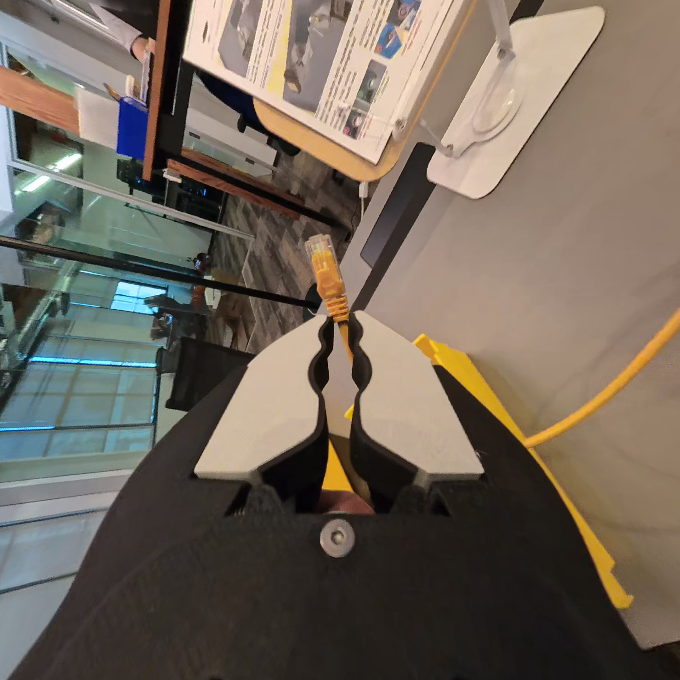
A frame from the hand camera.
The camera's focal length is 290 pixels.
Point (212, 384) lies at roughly 4.3 ft from the camera.
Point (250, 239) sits 13.3 ft from the camera.
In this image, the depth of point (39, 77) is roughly 8.9 ft.
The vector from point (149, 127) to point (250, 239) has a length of 9.6 ft.
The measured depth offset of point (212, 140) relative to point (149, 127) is 6.7 ft.
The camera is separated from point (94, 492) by 13.1 ft.
